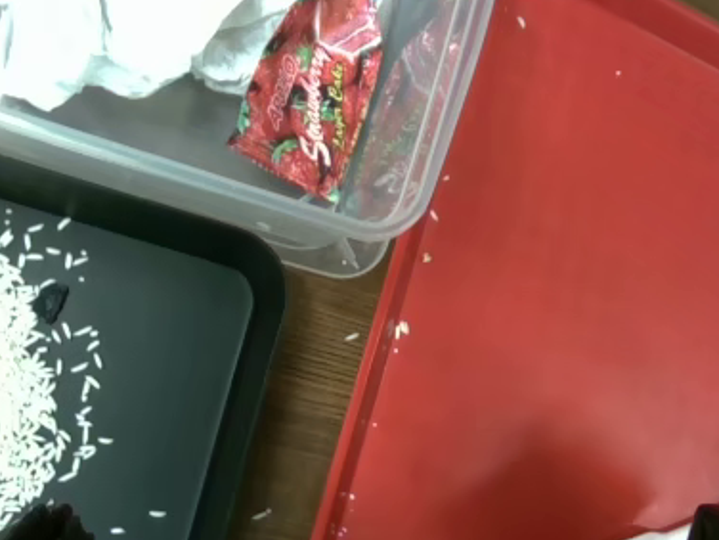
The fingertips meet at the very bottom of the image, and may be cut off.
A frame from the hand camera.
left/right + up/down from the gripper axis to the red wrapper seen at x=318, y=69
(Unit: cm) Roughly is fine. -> Left: 3 cm; up: 5 cm
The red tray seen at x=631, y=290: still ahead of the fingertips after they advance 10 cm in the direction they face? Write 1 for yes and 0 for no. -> 1
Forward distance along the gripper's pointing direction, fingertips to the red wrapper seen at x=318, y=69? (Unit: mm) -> 223 mm
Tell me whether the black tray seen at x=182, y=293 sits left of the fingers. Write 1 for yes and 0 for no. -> 1
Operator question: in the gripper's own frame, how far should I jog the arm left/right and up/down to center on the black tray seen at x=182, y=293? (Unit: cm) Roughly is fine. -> Left: 9 cm; down: 4 cm
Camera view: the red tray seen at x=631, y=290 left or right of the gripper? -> Right
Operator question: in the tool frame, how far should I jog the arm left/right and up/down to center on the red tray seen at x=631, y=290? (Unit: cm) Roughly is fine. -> Right: 13 cm; down: 6 cm
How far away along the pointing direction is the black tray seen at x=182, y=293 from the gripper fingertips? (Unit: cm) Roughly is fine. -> 17 cm
